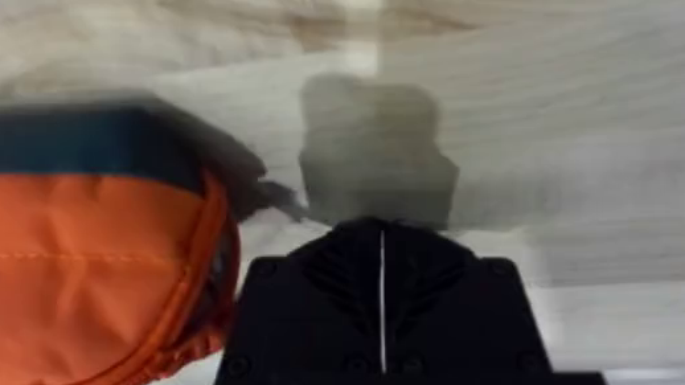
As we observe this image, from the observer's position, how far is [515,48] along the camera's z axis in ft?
0.460

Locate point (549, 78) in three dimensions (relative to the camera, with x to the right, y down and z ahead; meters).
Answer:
(0.064, -0.035, 0.146)

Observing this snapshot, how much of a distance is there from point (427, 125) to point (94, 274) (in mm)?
113

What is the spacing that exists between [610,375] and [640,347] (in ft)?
0.118

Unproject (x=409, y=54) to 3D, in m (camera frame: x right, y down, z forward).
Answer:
(0.020, -0.042, 0.146)

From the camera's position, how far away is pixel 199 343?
164mm

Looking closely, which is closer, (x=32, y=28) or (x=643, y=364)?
(x=32, y=28)

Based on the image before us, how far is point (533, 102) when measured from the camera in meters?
0.152

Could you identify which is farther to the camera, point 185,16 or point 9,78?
point 9,78

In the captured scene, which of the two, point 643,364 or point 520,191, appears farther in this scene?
point 643,364

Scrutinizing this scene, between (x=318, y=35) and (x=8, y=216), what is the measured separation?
0.107 metres

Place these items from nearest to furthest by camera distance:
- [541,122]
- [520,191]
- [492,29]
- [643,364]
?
[492,29] < [541,122] < [520,191] < [643,364]

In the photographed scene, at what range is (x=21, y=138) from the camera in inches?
6.52

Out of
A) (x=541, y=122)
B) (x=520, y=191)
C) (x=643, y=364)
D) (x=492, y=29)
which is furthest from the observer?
(x=643, y=364)

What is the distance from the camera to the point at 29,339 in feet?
0.468

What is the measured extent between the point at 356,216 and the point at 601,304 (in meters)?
0.132

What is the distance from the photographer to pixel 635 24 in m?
0.130

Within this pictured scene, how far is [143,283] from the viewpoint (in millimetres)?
149

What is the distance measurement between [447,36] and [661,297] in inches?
6.79

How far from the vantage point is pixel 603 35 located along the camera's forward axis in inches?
5.26

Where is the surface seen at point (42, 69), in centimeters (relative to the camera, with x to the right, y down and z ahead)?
(-9.7, -4.0, 16.6)

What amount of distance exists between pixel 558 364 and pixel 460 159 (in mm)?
175

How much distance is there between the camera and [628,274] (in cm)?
21.0
